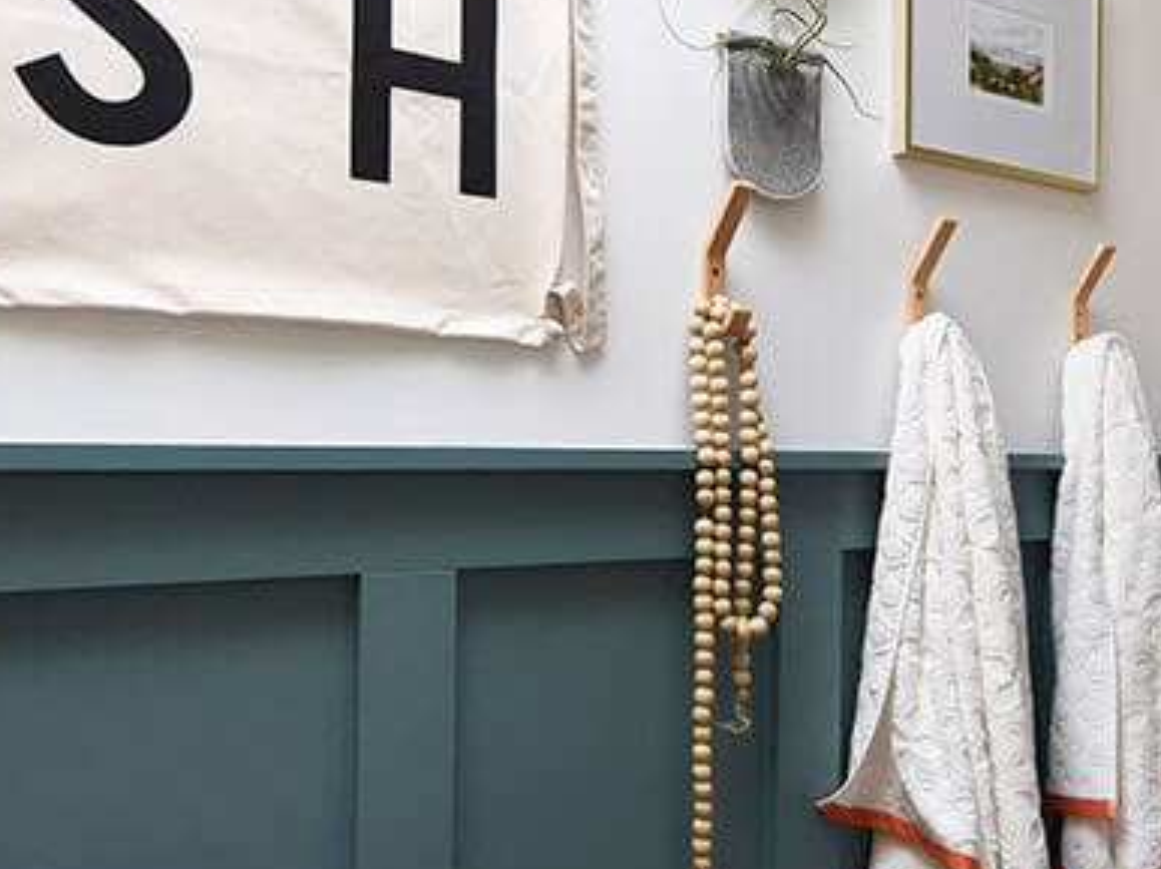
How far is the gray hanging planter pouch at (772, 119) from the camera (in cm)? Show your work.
Edges: (769, 40), (769, 203)
Actual span ≈ 15.8 cm
Span in pixels = 203 - 40 = 163 px
Focal length ≈ 1260 px
Distance from the camera = focal length * actual span / span in pixels = 1260 * 15.8 / 163 = 122.1 cm
